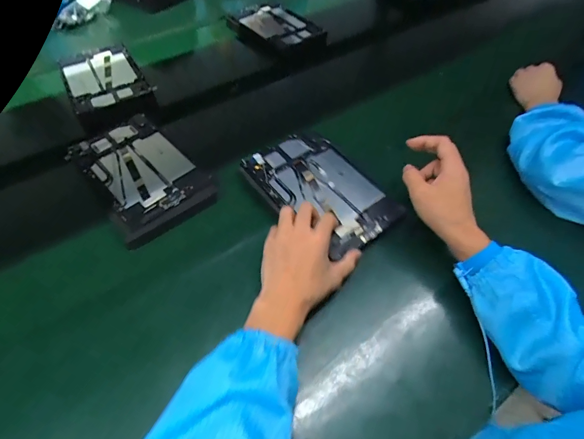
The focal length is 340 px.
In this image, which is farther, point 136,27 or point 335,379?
point 136,27

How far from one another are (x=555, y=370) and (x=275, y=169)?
0.43m

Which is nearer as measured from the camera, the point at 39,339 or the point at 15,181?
the point at 39,339

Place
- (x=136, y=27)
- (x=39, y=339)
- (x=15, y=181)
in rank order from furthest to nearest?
(x=136, y=27), (x=15, y=181), (x=39, y=339)

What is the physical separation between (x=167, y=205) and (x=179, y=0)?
808 mm

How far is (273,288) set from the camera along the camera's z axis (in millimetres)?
394

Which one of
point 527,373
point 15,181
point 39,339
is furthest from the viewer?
point 15,181

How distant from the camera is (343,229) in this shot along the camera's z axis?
1.620 ft

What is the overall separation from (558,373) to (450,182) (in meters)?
0.23

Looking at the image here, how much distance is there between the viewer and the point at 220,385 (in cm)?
30.6

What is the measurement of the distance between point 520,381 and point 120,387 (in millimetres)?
491

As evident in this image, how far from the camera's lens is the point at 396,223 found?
1.656 feet

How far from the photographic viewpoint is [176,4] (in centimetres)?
102.8

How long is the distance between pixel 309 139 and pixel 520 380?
44.2 cm

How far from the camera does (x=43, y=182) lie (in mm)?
540

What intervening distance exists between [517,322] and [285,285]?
0.873 ft

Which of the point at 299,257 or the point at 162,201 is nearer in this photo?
the point at 299,257

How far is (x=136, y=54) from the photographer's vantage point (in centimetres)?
99.2

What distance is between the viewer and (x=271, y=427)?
1.005 feet

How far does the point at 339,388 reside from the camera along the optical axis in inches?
16.02

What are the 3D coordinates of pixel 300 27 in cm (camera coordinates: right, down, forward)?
(2.0, -46.9, 84.1)

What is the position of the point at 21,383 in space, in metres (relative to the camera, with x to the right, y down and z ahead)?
(-0.330, 0.199, 0.418)

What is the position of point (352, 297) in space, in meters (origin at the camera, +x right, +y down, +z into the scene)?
(0.083, 0.106, 0.471)
